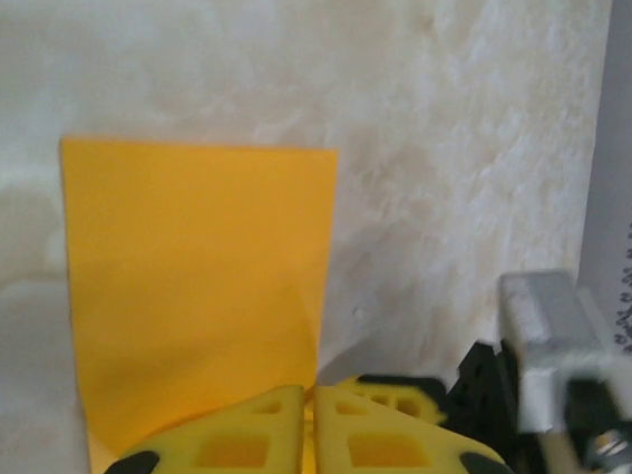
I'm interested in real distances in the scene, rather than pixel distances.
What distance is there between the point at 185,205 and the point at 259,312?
54 millimetres

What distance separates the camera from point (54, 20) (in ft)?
0.357

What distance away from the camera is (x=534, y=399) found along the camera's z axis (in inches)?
5.04

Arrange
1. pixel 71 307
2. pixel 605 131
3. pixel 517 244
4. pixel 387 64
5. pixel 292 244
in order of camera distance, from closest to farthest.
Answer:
1. pixel 71 307
2. pixel 292 244
3. pixel 387 64
4. pixel 517 244
5. pixel 605 131

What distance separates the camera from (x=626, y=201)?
1.802 feet

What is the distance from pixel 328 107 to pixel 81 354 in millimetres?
130

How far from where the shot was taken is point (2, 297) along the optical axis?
0.355 feet

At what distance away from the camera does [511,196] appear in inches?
13.69

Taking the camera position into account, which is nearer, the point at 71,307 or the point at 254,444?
the point at 254,444

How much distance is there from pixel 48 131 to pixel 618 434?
17.6cm

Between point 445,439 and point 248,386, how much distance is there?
0.118 metres

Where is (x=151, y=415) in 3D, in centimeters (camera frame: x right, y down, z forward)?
(-5.5, 6.0, 14.3)

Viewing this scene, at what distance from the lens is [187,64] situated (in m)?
0.137

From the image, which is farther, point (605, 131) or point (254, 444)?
point (605, 131)

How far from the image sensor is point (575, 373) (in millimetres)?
123

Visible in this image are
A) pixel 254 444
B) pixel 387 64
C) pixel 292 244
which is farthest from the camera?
pixel 387 64

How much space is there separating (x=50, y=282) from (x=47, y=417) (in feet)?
0.128

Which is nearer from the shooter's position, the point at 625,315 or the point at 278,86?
the point at 278,86

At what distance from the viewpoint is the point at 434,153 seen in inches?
9.95

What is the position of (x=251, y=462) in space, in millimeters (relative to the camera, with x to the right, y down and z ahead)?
(-11, 38, 72)

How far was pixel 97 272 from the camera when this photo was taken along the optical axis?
124mm

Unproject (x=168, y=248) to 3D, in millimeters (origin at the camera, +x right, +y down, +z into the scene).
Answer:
(-47, 4, 140)

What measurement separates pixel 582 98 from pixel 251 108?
16.96 inches
